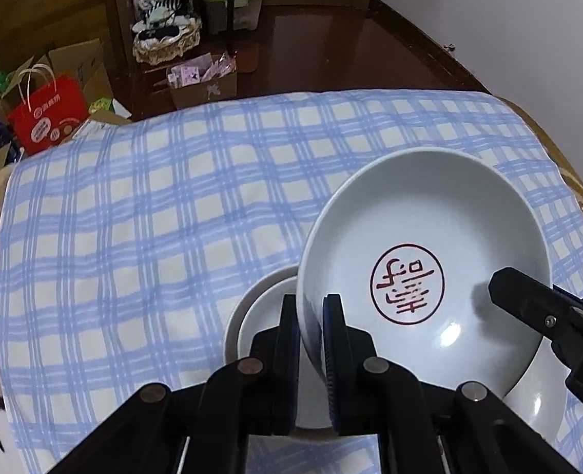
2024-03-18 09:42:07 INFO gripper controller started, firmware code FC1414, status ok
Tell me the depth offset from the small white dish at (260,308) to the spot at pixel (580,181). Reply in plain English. The gap is 214 mm.
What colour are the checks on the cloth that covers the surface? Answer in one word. Blue
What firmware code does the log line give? The firmware code is FC1414.
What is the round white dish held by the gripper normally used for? Serving or holding food
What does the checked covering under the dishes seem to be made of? Woven fabric
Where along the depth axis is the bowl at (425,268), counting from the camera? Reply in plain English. About 150 mm.
